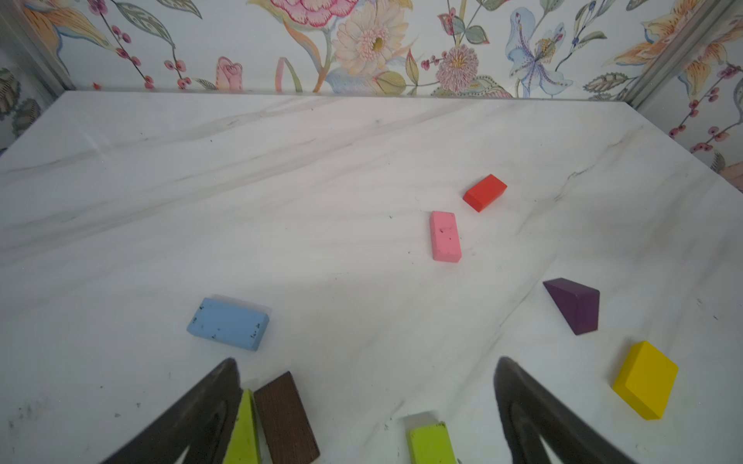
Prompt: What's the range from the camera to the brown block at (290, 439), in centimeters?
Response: 18.9 cm from the camera.

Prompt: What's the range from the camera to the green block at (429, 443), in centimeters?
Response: 19.6 cm from the camera.

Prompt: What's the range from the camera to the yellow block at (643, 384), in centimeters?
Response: 23.3 cm from the camera.

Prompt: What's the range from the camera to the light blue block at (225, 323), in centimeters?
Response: 23.0 cm from the camera.

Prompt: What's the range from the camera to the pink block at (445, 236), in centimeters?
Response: 30.9 cm from the camera.

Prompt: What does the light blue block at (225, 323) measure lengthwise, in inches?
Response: Best guess, 2.5 in.

